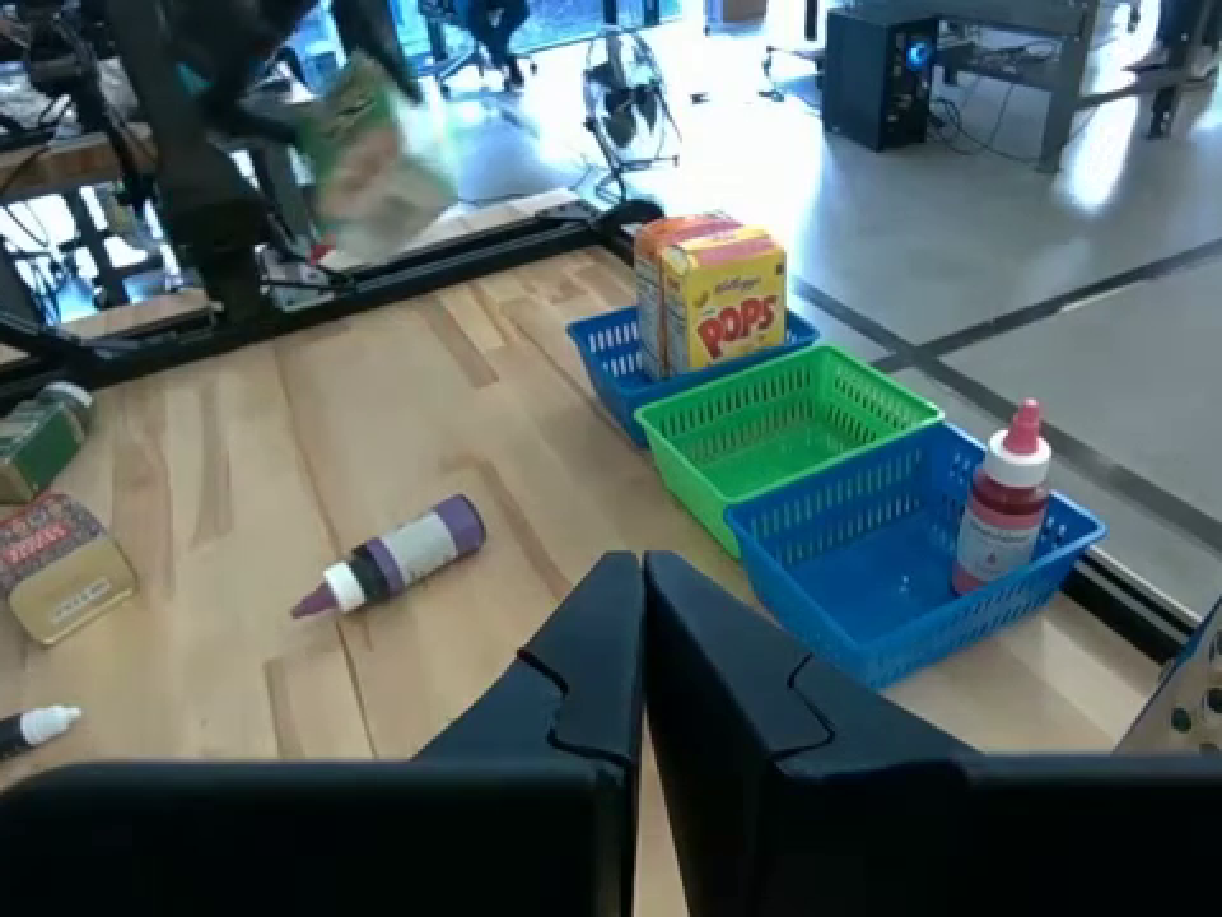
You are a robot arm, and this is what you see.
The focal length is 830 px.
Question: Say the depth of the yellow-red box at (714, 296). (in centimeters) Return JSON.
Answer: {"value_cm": 53.2}

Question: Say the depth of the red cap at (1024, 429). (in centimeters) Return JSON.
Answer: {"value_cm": 37.6}

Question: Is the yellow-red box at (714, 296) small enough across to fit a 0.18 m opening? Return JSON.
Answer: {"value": true}

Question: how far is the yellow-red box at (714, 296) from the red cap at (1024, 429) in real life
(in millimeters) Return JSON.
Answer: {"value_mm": 214}

